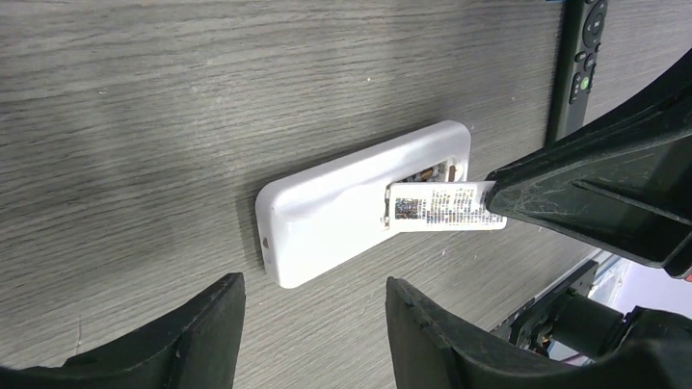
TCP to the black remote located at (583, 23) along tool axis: 199 mm
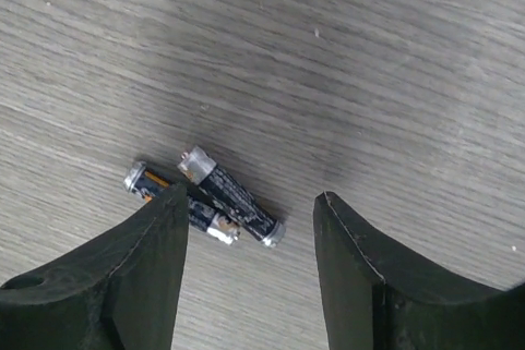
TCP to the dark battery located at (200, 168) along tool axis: 9 mm
